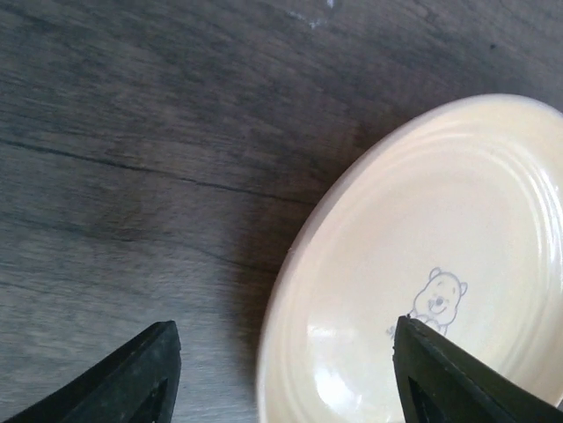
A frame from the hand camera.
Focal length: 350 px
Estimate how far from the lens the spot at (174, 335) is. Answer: 9.2 centimeters.
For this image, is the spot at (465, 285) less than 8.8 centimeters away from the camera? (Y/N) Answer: N.
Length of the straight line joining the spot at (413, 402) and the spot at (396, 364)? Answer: 1.5 centimeters.
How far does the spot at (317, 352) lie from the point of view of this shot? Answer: 14.4 centimeters.
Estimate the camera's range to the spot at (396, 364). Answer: 9.6 centimeters.
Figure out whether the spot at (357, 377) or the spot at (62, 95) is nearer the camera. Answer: The spot at (62, 95).
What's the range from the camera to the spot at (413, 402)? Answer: 8.2 centimeters.
